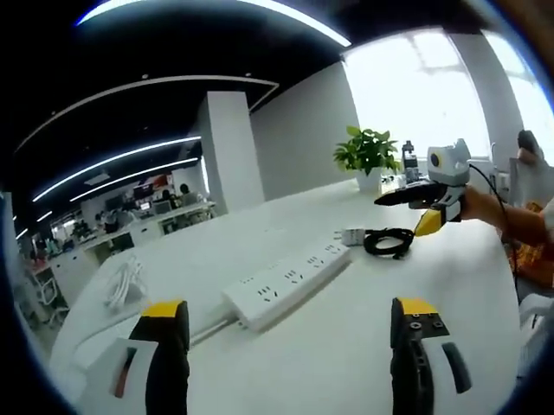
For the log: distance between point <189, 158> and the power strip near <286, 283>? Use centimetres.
561.0 cm
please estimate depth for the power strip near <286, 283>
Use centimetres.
22.8 cm
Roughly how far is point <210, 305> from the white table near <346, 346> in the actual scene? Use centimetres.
19.7 cm
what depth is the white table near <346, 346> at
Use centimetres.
13.8 cm
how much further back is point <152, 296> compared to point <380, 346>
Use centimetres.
13.8 cm
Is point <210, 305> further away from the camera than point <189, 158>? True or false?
False
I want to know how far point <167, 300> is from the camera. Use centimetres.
25.3 cm
